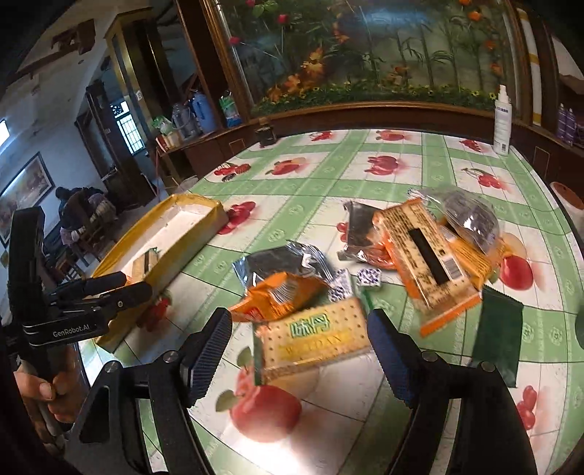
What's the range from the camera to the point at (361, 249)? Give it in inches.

Depth: 8.3 inches.

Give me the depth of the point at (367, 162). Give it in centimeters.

That's 39.7 centimeters.

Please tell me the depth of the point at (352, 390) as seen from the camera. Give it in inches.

Close to 5.6 inches.

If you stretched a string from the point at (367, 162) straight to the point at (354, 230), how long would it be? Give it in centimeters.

Around 24.3 centimeters, point to point.

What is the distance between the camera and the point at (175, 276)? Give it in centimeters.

The camera is 29.0 centimeters from the point at (175, 276).

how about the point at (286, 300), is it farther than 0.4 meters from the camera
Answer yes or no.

No.

